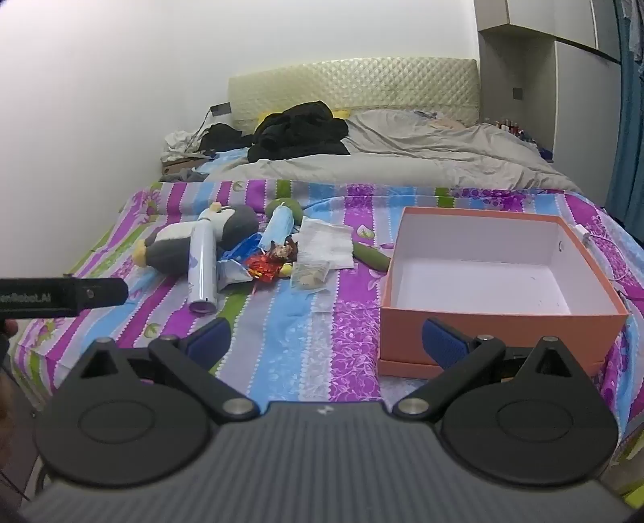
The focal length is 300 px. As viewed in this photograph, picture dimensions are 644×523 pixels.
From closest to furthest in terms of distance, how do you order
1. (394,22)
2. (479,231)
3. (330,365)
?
(330,365), (479,231), (394,22)

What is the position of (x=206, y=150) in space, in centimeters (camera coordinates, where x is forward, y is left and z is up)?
(174.1, 77.4, 62.6)

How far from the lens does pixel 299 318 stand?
0.492 m

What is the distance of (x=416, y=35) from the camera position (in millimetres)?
1637

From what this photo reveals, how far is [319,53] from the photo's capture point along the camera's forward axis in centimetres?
178.2

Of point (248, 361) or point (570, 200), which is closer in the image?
point (248, 361)

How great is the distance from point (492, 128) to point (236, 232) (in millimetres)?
1258

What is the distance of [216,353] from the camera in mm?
106

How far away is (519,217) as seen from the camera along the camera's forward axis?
1.614 ft

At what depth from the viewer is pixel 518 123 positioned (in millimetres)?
1793

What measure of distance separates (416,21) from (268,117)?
4.317ft

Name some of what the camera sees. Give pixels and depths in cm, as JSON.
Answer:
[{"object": "orange box", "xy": [499, 330], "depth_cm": 28.9}]

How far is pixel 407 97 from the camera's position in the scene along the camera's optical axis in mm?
1805

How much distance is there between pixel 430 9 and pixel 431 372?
7.428 feet

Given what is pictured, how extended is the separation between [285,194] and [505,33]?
6.228ft

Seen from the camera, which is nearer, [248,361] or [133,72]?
[248,361]

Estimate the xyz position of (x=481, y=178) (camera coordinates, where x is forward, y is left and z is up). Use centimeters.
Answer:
(83.5, -48.8, 22.0)

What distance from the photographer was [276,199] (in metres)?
0.898
